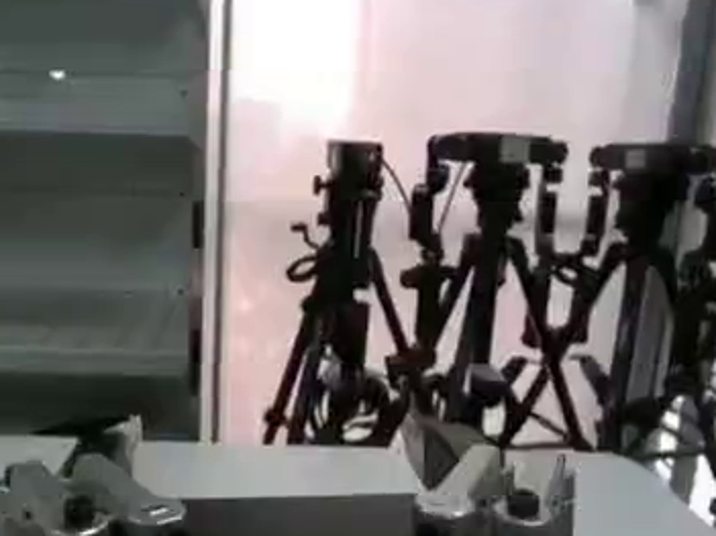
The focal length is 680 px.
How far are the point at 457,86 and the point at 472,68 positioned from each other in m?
0.05

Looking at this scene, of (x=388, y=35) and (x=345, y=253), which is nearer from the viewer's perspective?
(x=345, y=253)

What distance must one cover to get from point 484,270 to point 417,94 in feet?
1.71

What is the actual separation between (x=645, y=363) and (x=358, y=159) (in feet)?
2.22

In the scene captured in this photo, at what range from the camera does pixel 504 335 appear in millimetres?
1387

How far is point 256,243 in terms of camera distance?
1.39m

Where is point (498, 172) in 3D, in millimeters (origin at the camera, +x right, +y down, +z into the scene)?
(236, -163, 1213)

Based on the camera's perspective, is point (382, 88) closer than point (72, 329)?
No

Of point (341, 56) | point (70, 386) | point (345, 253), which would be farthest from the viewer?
point (341, 56)

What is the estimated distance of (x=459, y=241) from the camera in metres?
1.28

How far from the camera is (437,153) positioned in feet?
3.81

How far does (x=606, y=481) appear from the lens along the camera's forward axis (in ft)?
1.93

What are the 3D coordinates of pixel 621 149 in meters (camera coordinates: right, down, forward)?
(0.465, -0.210, 1.294)

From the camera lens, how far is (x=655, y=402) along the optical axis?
4.061 ft

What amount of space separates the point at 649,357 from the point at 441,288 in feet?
1.33

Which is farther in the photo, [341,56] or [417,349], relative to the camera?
[341,56]

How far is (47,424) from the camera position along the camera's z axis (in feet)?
4.33

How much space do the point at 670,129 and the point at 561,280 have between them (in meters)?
0.57

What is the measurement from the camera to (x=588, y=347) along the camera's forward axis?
1476 mm

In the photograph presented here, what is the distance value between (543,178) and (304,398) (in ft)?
1.98

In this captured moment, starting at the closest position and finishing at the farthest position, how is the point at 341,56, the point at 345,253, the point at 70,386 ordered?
the point at 345,253 < the point at 70,386 < the point at 341,56

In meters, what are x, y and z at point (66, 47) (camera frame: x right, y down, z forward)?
(-0.573, -0.434, 1.276)

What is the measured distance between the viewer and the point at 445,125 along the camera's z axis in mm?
1598
